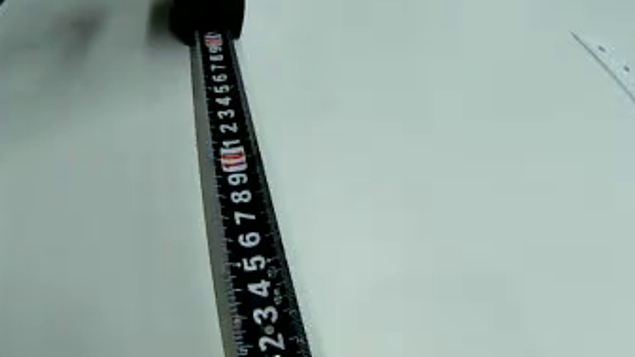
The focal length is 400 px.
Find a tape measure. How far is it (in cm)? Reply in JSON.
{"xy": [257, 303], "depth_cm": 12.4}
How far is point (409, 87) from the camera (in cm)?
22.8
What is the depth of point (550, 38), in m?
0.302
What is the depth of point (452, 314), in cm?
14.3
